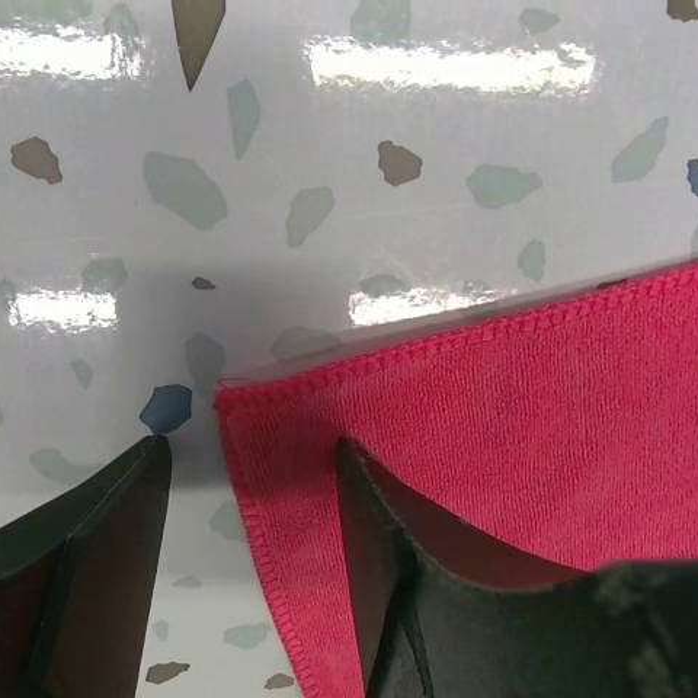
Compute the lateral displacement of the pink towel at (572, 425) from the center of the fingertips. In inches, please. 3.4 in to the right.
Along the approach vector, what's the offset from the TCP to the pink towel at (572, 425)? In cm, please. 0.7 cm.
